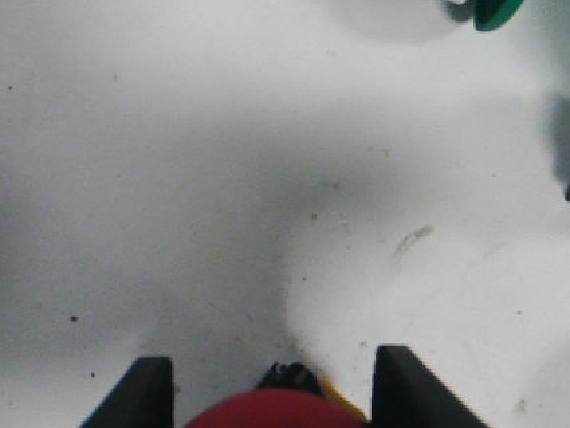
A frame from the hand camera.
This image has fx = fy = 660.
For pixel <158, 376> versus pixel <52, 222>, closer to the camera is pixel <158, 376>.
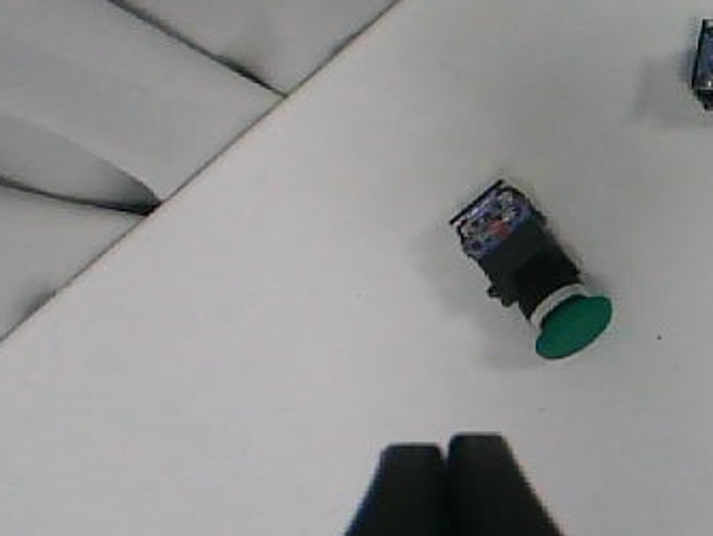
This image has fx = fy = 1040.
For pixel <344, 199> versus pixel <699, 393>, closer to the camera is pixel <699, 393>.
